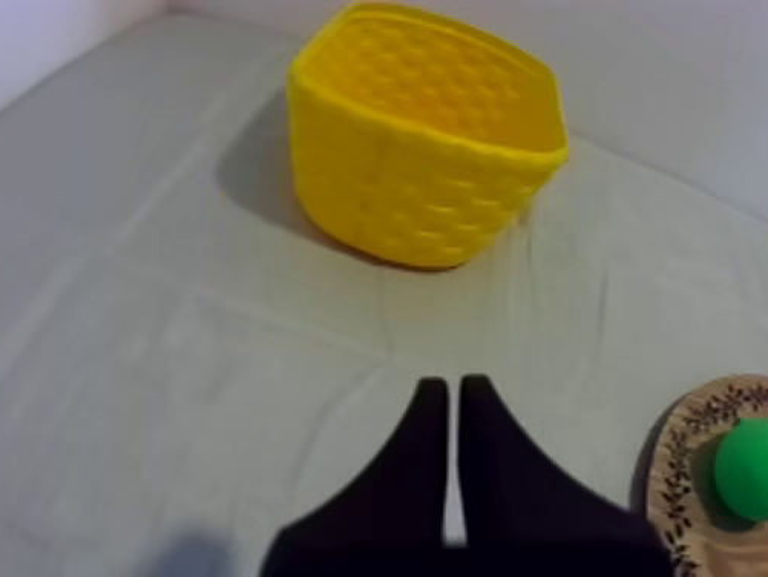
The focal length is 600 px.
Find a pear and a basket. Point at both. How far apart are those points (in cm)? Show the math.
Pear: pixel (762, 470), depth ≈ 31.9 cm
Basket: pixel (422, 137), depth ≈ 33.5 cm
Difference across the image ≈ 29.1 cm
Depth difference = 33.5 − 31.9 = 1.6 cm
Straight-line distance = √(difference across the image² + depth difference²) = √(29.1² + 1.6²) = 29.1 cm
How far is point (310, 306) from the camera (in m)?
0.386
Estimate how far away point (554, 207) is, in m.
0.561
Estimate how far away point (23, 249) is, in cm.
33.8
